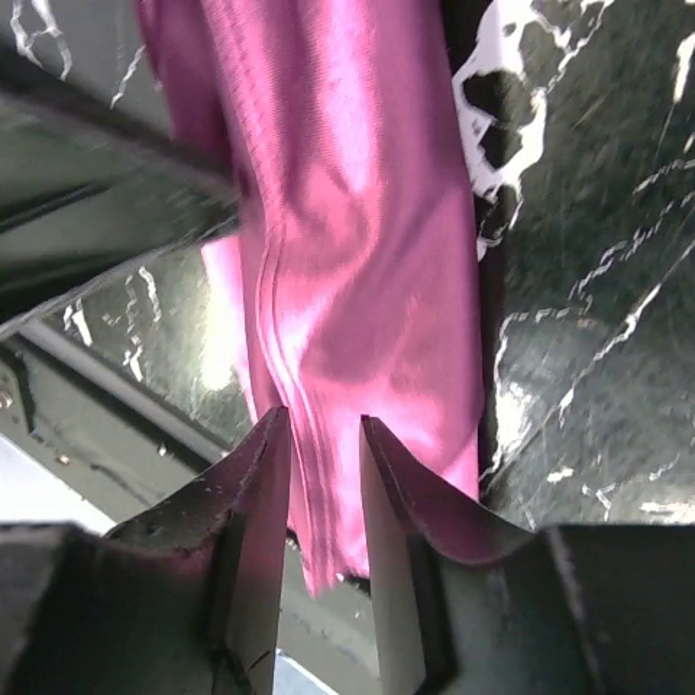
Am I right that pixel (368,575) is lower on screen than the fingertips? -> Yes.
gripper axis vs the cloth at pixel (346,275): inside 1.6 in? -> yes
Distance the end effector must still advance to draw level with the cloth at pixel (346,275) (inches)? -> Approx. 1.1 in.
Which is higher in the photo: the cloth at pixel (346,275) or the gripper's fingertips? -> The cloth at pixel (346,275).
